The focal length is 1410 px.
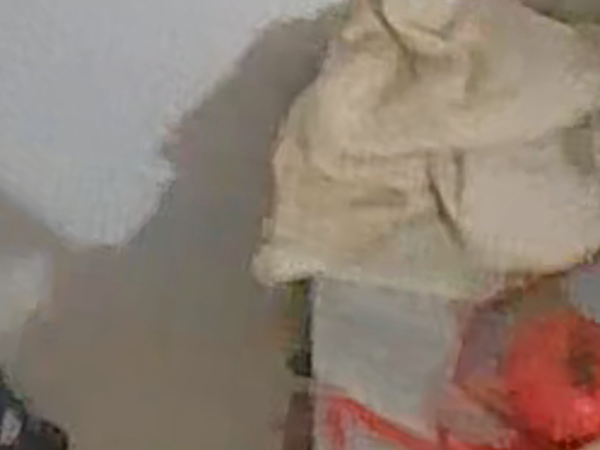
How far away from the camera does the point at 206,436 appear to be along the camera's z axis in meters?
1.16

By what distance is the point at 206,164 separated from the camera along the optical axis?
41.16 inches

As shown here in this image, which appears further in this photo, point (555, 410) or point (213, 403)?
point (213, 403)

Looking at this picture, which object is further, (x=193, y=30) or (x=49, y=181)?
(x=49, y=181)

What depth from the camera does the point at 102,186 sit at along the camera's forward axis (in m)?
1.08

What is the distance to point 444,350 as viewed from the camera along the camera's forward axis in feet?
2.72

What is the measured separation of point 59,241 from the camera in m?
1.12

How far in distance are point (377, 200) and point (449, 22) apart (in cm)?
11.9

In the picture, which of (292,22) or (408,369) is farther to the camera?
(292,22)

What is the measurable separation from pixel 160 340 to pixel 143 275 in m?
0.06

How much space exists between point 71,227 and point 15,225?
48 millimetres

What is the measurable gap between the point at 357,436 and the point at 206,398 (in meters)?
0.36

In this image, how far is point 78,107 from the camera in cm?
104.4

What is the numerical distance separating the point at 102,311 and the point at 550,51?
0.47 m

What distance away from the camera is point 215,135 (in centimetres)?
102.5

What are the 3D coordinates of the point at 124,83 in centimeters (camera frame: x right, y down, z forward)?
(-12.8, -10.4, 102.1)

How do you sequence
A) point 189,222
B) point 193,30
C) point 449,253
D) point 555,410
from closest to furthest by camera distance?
point 555,410, point 449,253, point 193,30, point 189,222

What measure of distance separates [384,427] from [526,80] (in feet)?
0.70

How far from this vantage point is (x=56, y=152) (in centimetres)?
107.1

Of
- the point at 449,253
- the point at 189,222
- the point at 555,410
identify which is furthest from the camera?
the point at 189,222

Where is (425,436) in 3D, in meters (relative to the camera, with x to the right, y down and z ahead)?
(0.070, 0.118, 0.804)

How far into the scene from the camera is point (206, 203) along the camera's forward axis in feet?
3.48

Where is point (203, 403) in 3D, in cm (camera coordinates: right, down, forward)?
(-7.8, 14.3, 114.9)
